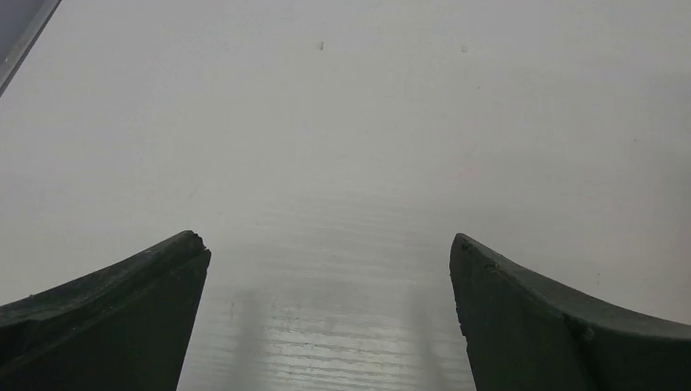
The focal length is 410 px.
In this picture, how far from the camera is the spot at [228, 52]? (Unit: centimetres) 26.5 cm.
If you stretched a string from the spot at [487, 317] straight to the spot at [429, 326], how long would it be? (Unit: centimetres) 7.5 cm.
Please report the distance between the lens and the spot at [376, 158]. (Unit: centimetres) 22.6 cm.
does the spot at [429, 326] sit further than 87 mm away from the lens Yes.
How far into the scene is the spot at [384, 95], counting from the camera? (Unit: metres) 0.246 m.
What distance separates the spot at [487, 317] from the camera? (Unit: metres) 0.113 m.
